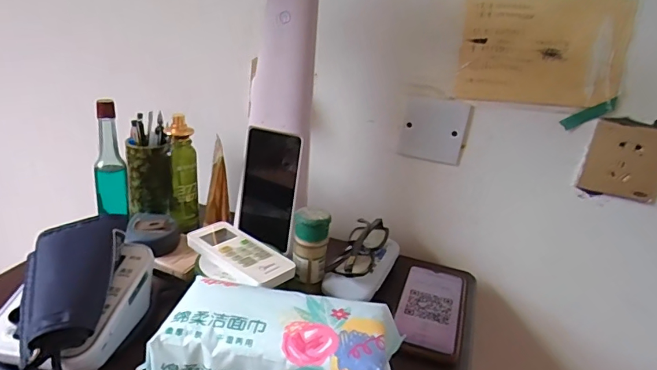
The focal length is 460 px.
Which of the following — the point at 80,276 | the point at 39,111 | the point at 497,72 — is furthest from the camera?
the point at 39,111

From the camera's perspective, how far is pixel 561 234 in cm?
64.2

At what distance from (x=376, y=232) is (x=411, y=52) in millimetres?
236

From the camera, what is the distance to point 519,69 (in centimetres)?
54.1

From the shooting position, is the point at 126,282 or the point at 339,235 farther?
the point at 339,235

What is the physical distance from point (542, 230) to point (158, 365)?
52.9 cm

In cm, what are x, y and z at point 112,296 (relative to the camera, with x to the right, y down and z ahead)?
(-20.3, 10.4, 43.0)

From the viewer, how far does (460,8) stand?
53.8 cm

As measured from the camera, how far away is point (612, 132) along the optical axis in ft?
1.717

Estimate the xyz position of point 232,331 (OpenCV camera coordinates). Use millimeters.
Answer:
(-78, 119, 372)

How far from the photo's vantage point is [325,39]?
60.3 cm

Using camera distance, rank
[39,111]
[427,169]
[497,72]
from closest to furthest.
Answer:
[497,72], [427,169], [39,111]

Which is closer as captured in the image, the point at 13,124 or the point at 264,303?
the point at 264,303

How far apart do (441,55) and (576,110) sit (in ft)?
0.547

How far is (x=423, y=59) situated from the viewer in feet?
1.853

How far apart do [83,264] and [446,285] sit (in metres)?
0.407

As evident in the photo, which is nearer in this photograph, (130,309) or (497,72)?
(130,309)

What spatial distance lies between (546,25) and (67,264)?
0.542m

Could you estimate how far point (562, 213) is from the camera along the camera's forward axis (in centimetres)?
61.1

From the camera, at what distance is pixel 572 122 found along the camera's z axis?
538 mm

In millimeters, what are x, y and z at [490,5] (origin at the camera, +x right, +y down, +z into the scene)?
(186, -206, 526)

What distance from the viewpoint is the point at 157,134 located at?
0.615m
